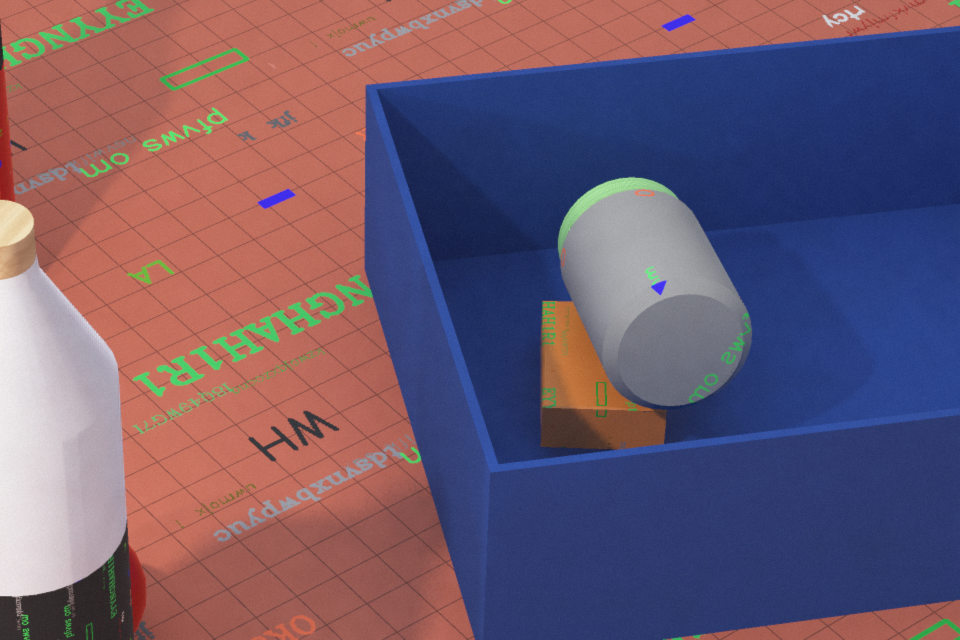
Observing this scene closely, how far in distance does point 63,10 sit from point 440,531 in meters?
0.50

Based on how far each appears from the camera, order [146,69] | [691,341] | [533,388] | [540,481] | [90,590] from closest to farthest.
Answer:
[90,590] < [540,481] < [691,341] < [533,388] < [146,69]

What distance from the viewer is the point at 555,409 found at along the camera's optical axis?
1.56m

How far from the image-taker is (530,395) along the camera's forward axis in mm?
1608

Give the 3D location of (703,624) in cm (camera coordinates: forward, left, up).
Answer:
(147.9, -10.5, -14.3)

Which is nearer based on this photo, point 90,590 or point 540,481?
point 90,590

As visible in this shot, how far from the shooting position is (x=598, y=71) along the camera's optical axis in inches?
64.32

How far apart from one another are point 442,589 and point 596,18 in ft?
1.63

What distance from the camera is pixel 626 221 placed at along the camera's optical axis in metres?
1.55

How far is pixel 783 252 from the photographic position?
170.6cm

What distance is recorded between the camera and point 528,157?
1.66m

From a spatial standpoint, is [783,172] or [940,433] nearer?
[940,433]

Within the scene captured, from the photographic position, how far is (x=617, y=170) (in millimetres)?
1678

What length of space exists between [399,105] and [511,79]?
0.195 ft

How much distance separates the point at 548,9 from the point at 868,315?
0.33 metres

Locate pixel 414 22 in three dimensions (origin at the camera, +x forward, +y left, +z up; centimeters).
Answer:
(187.2, 3.9, 17.7)

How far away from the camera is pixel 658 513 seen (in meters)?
1.43
